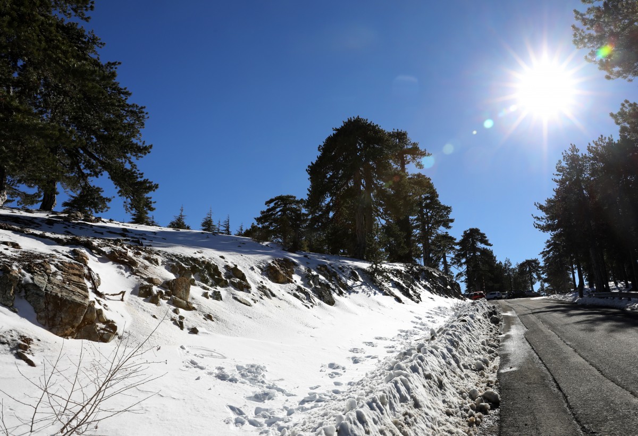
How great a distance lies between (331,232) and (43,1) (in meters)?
21.7

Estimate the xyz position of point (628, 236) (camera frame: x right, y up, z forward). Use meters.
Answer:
(25.09, -1.53, 25.42)

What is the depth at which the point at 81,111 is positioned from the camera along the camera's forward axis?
36.4 feet

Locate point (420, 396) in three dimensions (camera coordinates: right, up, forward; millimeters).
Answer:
(1363, -2400, 4223)

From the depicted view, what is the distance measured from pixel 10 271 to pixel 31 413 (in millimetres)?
3072

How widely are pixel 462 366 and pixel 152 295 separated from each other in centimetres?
677

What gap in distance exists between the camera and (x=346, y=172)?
21.8m

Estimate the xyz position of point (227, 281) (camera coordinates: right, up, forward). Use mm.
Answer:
(-2920, -2023, 9992)

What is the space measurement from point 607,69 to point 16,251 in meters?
20.0

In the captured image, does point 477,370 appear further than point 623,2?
No

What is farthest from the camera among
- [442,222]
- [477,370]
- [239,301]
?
[442,222]

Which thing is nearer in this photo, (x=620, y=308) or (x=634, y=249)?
(x=620, y=308)

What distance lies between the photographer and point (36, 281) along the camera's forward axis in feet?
17.3

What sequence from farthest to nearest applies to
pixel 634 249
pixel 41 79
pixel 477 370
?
pixel 634 249 > pixel 41 79 > pixel 477 370

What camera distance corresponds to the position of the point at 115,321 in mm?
5746

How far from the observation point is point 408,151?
29.5 m

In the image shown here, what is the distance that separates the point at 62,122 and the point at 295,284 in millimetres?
10525

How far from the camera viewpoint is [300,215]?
26109mm

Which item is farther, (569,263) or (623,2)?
(569,263)

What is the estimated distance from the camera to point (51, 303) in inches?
201

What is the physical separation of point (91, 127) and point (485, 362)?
1446cm

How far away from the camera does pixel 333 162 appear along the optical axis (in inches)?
890

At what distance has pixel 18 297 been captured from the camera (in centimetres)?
493
